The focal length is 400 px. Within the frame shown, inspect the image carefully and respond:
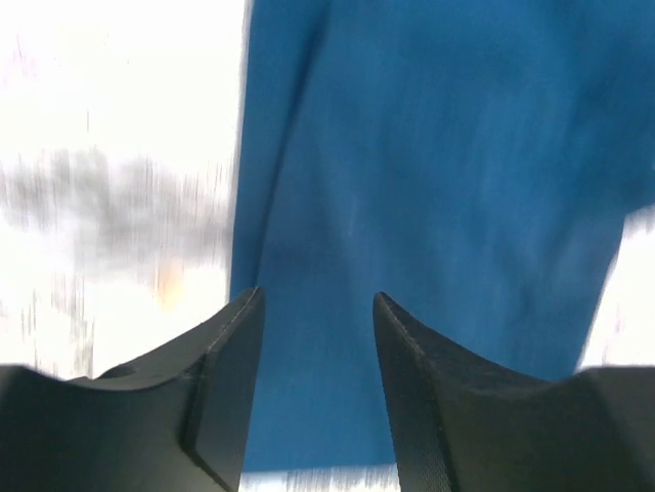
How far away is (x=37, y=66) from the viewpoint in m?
0.134

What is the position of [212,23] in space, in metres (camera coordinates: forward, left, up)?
(0.146, 0.039, 0.083)

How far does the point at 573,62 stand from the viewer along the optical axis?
19.2 cm

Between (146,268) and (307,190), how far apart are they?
0.075m

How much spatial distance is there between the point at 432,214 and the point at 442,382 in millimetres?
140

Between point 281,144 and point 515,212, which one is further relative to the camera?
point 515,212

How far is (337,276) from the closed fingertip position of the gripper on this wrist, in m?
0.042

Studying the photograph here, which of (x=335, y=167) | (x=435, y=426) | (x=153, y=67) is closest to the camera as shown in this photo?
(x=435, y=426)

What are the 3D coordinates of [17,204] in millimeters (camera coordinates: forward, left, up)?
(146, 111, 17)

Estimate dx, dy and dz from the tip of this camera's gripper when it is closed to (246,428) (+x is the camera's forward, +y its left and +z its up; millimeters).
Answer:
(-30, 21, -36)

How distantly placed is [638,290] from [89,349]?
0.341m

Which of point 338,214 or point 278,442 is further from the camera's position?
point 278,442

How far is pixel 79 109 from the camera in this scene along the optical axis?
142 millimetres

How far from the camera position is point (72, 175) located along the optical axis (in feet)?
0.486

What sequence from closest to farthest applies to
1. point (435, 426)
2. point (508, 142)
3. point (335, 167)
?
1. point (435, 426)
2. point (335, 167)
3. point (508, 142)

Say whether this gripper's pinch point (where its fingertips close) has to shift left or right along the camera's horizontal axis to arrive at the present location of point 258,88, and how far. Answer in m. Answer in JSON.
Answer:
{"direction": "left", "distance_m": 0.022}

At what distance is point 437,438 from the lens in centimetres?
6.7

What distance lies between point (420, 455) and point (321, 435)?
0.150 m

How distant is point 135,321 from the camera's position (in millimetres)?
174

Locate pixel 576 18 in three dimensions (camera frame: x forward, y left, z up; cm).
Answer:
(18.5, -12.0, 10.7)

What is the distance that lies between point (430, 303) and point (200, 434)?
0.513 ft

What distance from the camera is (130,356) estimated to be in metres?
0.179

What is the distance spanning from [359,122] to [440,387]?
0.131 meters

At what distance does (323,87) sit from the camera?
0.534 feet

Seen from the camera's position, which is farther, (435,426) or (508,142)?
(508,142)

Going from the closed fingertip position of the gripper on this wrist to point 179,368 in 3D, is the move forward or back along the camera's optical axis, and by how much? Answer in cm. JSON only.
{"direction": "back", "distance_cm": 7.4}

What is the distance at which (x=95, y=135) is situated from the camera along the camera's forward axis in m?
0.146
